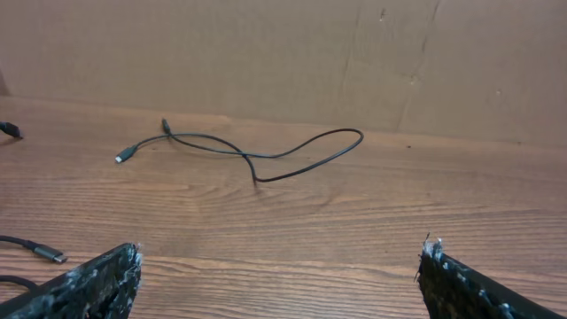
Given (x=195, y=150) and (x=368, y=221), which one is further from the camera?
(x=195, y=150)

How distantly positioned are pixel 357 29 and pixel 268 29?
0.17 metres

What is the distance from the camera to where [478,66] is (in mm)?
587

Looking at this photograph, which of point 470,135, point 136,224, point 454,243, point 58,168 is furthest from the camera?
point 470,135

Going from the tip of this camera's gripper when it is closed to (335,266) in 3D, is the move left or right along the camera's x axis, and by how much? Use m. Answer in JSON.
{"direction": "right", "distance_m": 0.055}

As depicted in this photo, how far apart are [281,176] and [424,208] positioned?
21.2 centimetres

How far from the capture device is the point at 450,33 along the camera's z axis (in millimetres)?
554

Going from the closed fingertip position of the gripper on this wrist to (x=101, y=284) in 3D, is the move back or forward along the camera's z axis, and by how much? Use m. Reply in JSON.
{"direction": "back", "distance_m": 0.020}

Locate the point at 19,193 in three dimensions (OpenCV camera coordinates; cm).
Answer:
(-32.0, 4.1, 34.5)

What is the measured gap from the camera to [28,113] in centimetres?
52.6

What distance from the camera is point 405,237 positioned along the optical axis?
1.165ft

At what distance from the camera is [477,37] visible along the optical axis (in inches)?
22.04

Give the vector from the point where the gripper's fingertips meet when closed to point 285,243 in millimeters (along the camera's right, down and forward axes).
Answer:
(2, 60, 230)

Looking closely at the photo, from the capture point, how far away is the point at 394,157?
0.54 metres

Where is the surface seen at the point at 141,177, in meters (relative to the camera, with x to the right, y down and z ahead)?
(-0.199, 0.025, 0.398)

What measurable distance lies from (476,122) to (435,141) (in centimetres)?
11.9

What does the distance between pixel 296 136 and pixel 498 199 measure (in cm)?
35.4

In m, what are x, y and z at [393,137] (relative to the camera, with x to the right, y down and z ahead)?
(0.233, -0.047, 0.614)

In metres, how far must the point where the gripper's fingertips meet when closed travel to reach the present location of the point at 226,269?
0.21

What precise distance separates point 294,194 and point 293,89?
0.893 ft

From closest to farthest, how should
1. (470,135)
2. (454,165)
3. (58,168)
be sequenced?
(58,168) → (454,165) → (470,135)

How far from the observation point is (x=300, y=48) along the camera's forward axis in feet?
1.83

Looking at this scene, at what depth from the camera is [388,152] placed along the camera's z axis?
54.9 cm

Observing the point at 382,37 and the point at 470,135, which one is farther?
the point at 470,135

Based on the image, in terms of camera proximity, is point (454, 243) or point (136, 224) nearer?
point (136, 224)

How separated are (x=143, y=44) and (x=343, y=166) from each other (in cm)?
43.5

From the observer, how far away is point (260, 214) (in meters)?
0.36
